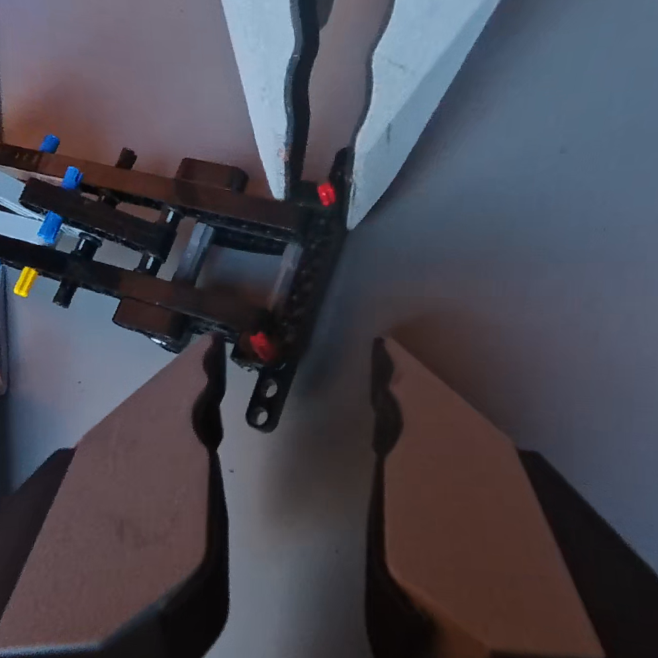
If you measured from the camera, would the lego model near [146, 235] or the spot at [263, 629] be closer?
spot at [263, 629]

